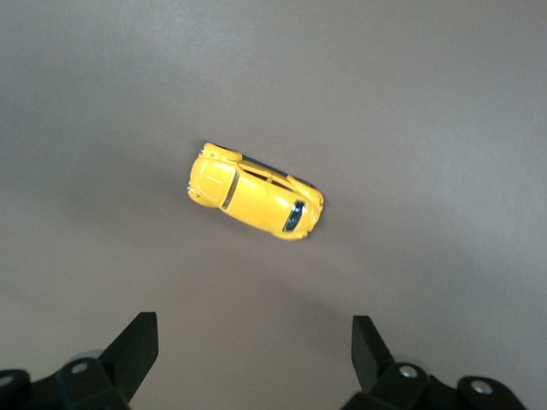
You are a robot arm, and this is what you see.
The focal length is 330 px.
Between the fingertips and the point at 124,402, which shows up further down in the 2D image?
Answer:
The point at 124,402
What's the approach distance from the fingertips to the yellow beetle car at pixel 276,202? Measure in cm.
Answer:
7.9 cm
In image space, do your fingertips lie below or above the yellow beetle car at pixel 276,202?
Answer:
Below
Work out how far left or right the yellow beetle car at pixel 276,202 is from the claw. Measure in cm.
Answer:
1.0 cm right
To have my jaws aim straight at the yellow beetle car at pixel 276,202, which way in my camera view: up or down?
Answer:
Up
